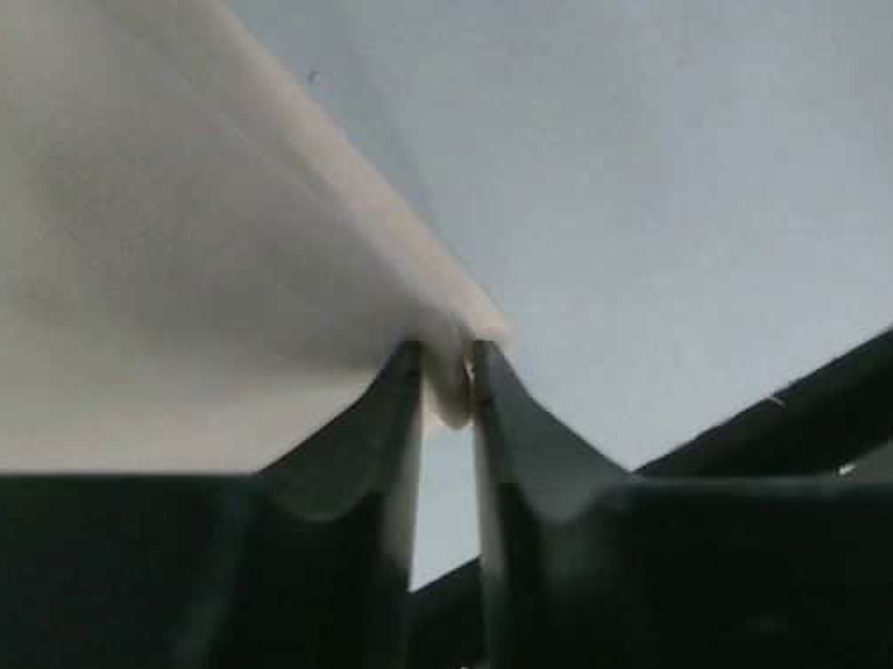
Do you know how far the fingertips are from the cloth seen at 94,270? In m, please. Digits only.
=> 0.072
